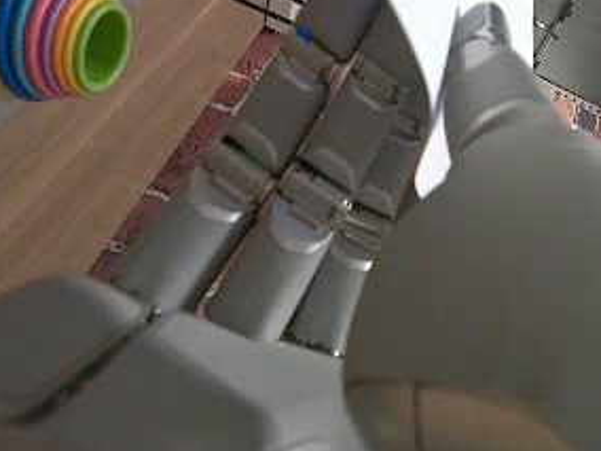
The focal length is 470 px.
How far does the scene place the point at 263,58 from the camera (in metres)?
0.901

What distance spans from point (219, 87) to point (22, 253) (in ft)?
1.452

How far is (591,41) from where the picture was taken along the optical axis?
1.925 m

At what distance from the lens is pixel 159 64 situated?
568mm

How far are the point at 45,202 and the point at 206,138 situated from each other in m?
0.320

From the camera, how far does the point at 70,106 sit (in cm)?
43.4

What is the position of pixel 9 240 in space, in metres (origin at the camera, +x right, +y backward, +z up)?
(-0.226, -0.418, -0.011)

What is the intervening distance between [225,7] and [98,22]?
455 mm

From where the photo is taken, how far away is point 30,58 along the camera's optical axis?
0.266 m

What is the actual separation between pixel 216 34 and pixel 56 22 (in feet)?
1.568

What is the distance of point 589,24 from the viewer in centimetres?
188.4

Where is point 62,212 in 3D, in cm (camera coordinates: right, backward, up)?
(-21.6, -48.3, 1.1)

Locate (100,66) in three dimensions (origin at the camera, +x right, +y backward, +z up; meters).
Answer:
(-0.113, -0.299, 0.086)

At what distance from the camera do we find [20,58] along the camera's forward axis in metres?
0.265

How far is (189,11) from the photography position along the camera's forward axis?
596 millimetres

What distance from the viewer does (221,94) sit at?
2.649ft
